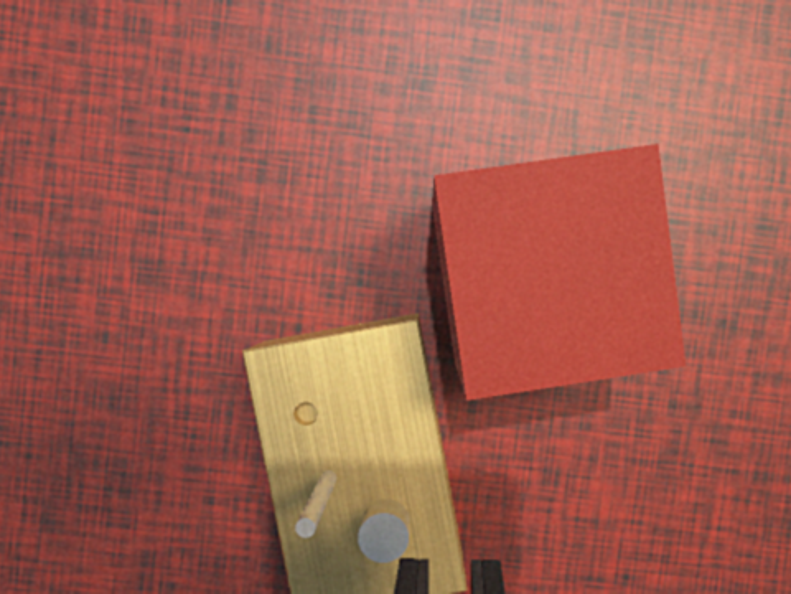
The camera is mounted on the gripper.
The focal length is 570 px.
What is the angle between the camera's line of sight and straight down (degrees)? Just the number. 4
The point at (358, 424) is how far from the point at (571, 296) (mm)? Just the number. 66
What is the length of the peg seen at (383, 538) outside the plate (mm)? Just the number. 9
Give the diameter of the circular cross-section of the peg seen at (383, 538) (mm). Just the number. 13
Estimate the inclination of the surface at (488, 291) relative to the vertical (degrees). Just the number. 90
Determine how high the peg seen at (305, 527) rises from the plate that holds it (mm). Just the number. 29
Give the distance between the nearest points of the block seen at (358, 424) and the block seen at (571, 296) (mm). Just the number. 8
